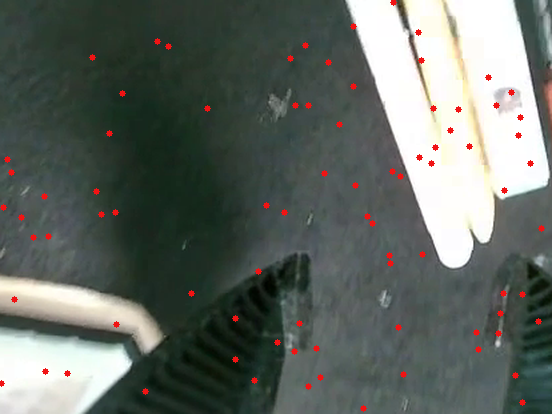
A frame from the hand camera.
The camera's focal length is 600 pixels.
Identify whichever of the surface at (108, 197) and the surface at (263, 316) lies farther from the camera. surface at (108, 197)
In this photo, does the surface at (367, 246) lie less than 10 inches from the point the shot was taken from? Yes
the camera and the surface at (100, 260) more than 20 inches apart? No
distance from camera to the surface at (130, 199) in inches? 8.2
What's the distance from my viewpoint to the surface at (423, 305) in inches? 9.0
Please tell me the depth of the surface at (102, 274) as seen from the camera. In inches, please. 8.6
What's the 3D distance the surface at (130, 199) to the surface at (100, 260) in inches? 1.0
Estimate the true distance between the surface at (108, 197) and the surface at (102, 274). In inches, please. 1.1
